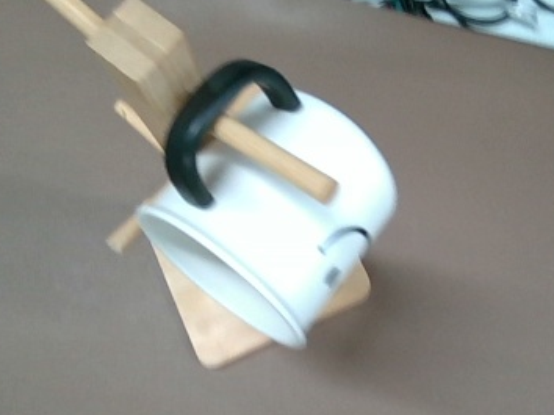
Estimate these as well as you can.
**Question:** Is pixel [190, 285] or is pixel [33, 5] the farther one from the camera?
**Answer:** Pixel [33, 5].

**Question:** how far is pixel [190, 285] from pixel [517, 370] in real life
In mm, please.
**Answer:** 293 millimeters.

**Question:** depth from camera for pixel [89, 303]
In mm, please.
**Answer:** 548 millimeters.

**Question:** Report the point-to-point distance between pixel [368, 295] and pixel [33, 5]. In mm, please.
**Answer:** 439 millimeters.

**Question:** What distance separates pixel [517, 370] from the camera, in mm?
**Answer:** 496 millimeters.

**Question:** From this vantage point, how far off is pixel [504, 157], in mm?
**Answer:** 552 millimeters.

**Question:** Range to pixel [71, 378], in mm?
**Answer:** 530 millimeters.

